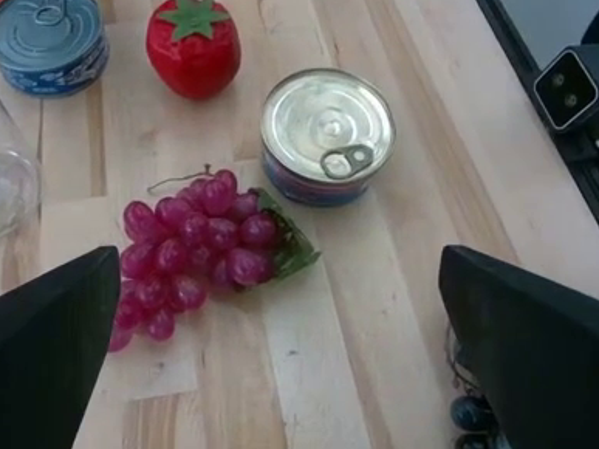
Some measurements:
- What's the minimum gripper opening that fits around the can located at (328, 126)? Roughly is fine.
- For the can located at (328, 126), the width is 8 cm.
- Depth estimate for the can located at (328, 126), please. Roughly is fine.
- The distance between the camera and the can located at (328, 126) comes out to 32 cm.
